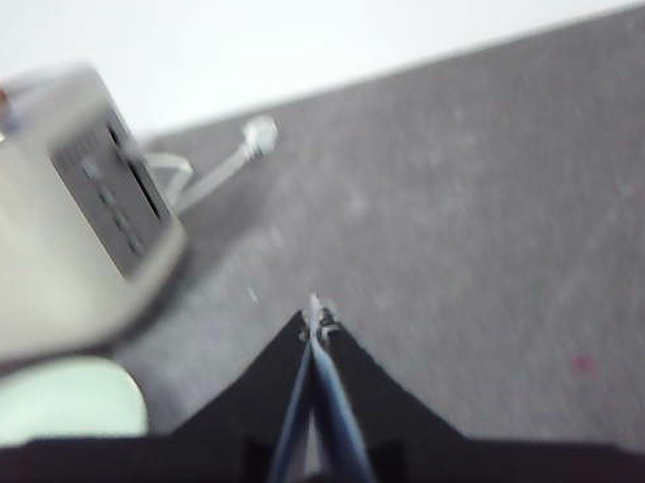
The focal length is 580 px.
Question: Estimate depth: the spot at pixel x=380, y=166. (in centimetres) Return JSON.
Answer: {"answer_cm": 55.2}

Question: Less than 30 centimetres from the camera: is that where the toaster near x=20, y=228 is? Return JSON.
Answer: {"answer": false}

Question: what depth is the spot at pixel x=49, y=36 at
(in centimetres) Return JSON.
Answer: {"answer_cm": 83.7}

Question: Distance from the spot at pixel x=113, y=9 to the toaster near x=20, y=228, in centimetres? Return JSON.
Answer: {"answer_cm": 52.9}

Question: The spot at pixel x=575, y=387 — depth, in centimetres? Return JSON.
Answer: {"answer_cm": 28.4}

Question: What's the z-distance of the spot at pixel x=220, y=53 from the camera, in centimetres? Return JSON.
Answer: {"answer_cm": 80.4}

